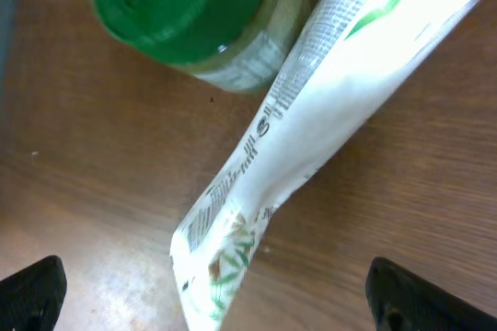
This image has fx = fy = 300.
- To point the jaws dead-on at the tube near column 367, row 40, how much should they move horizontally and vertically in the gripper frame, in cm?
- Right 5 cm, up 7 cm
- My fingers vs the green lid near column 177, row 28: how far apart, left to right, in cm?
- Left 1 cm
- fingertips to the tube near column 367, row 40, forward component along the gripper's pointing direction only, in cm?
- 3 cm
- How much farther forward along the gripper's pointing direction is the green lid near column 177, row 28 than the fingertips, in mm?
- 35 mm
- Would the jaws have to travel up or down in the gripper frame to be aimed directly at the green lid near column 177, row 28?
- Up
